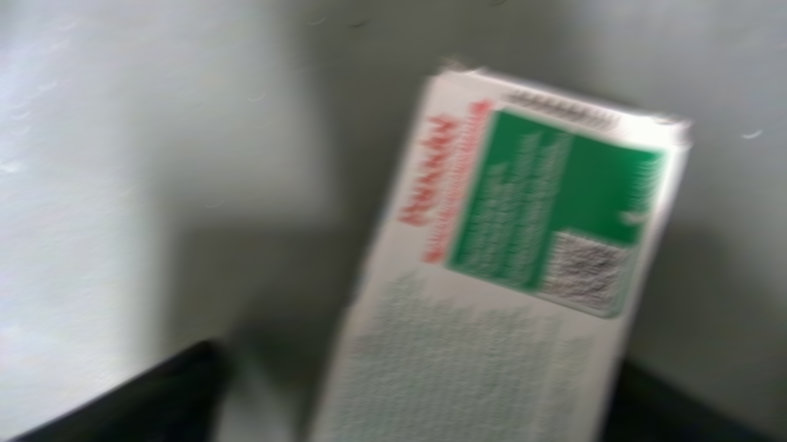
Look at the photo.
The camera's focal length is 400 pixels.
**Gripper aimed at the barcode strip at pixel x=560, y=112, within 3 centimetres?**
No

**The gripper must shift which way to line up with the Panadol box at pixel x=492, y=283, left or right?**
Right

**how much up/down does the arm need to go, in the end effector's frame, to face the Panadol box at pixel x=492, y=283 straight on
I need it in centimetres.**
Up 2.9 centimetres

